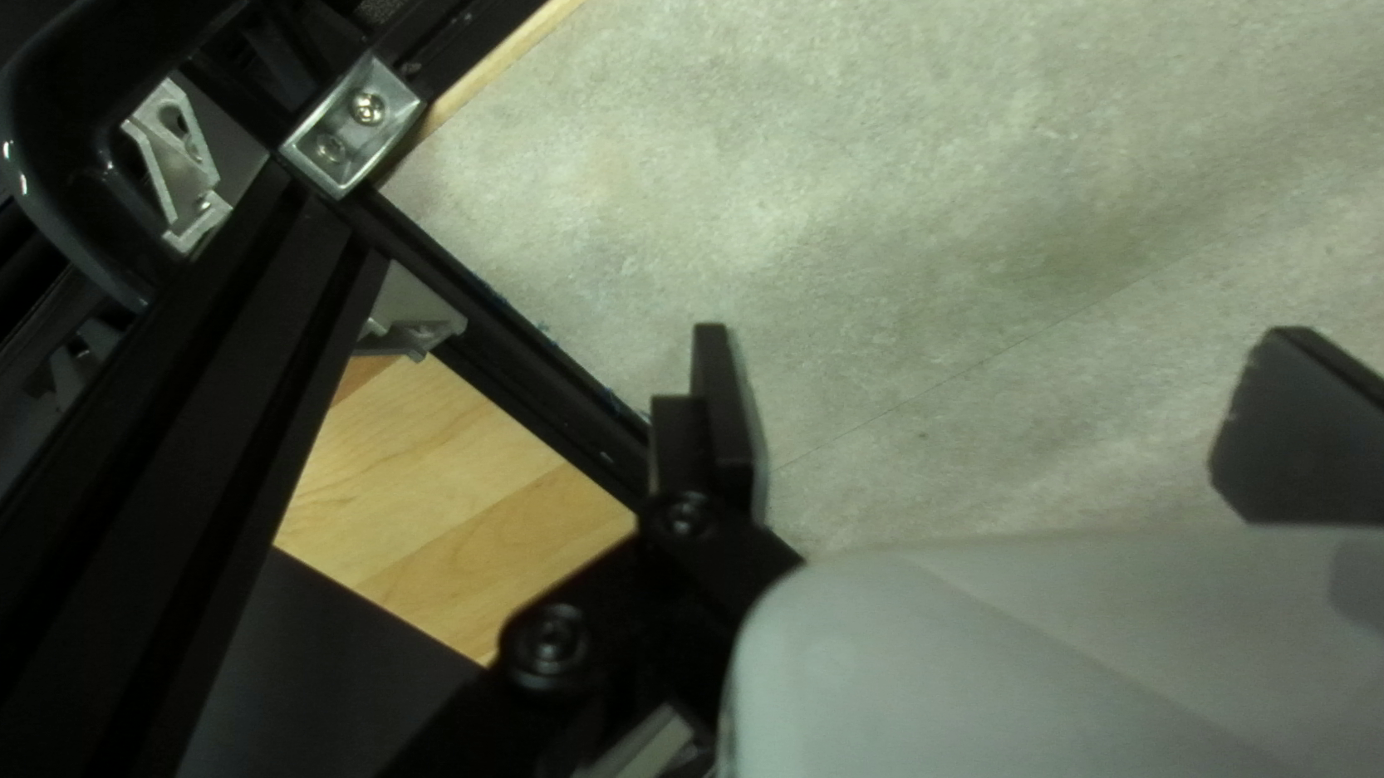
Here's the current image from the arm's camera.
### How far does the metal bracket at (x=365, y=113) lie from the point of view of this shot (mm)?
229

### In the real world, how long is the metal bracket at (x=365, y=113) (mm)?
34

